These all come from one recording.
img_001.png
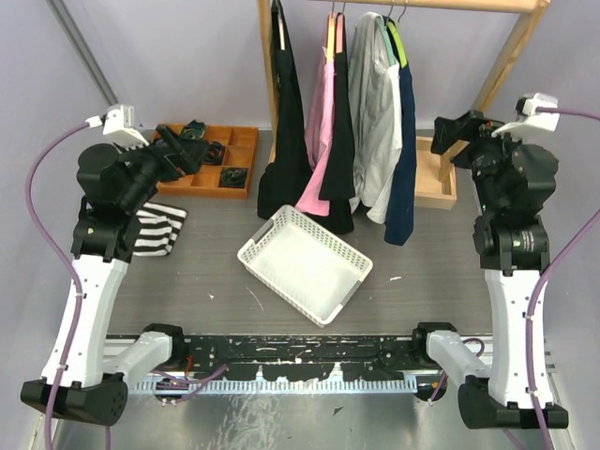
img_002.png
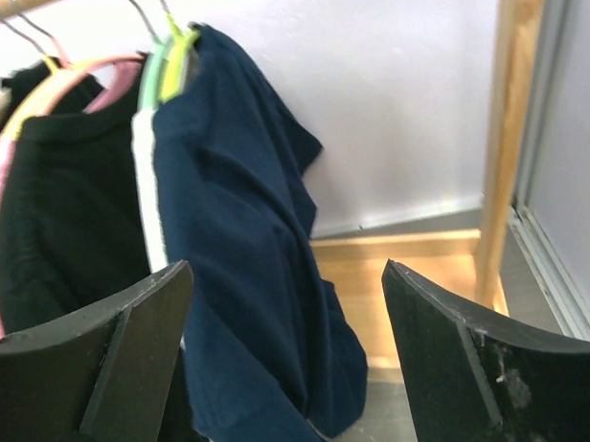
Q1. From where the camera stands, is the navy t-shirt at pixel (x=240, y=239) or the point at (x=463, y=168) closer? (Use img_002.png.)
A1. navy t-shirt at pixel (x=240, y=239)

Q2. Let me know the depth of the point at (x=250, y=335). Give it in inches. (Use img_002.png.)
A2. 9.6

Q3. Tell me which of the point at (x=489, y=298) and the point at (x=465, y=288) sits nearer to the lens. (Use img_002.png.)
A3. point at (x=489, y=298)

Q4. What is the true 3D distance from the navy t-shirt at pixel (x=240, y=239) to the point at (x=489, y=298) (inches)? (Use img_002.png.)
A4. 16.6

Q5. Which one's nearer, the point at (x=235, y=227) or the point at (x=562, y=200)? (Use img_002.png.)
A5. point at (x=235, y=227)

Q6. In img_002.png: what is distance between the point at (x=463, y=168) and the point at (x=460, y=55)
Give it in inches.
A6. 8.7

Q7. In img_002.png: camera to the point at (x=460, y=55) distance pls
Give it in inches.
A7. 21.6

